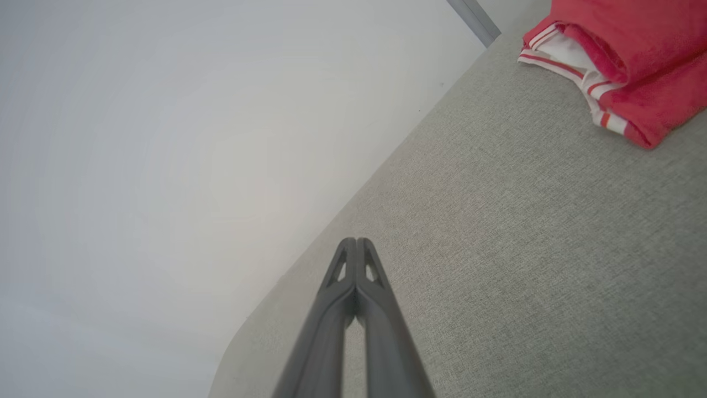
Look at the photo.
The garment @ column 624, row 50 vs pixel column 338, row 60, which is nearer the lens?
garment @ column 624, row 50
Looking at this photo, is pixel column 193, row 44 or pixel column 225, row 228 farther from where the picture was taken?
pixel column 225, row 228
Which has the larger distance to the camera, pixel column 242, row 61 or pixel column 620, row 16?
pixel column 242, row 61
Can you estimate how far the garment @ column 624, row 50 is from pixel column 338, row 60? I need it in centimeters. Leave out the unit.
43
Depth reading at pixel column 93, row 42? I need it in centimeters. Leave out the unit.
41
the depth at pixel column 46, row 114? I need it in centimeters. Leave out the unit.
44
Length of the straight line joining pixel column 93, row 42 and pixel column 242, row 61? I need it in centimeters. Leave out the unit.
23
